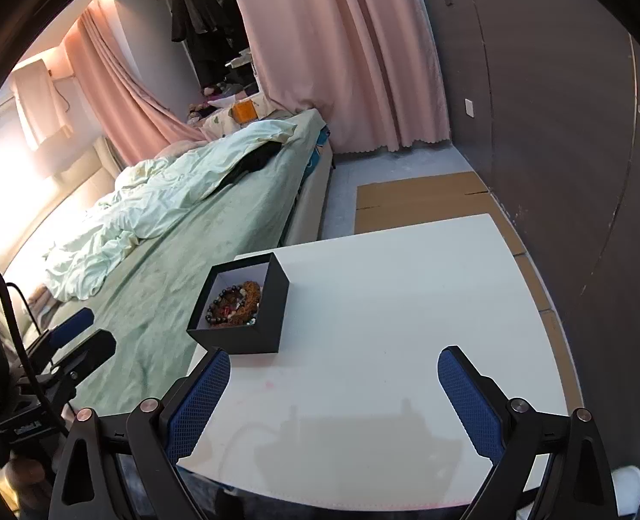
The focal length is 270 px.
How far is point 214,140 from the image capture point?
67.31 inches

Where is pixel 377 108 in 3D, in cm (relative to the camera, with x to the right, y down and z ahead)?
(33.4, -92.6, 139.4)

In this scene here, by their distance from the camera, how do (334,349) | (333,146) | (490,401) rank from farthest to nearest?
1. (333,146)
2. (334,349)
3. (490,401)

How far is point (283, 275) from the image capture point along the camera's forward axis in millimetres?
361

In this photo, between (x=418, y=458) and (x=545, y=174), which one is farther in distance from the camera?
(x=545, y=174)

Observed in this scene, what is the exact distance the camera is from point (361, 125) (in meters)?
1.513

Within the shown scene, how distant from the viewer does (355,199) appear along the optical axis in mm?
1340

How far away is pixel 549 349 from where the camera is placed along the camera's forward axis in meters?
0.175

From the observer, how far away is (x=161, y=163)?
49.19 inches

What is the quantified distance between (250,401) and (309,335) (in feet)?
0.341

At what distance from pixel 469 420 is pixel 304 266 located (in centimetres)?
33.8

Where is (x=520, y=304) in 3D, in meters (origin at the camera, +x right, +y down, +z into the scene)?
(0.217, 0.045, 0.225)

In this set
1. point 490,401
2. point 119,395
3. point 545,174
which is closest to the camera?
point 490,401

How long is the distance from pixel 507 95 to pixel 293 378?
1.046m

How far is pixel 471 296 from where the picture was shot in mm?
260

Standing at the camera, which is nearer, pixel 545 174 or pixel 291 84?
pixel 545 174

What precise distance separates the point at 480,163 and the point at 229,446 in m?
1.437

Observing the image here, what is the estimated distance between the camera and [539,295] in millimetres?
622

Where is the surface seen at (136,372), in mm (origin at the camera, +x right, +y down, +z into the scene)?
(-316, 184, 341)

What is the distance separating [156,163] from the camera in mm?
1252

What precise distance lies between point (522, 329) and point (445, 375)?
192 millimetres

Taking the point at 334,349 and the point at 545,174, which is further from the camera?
the point at 545,174

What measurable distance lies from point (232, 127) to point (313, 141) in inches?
32.52
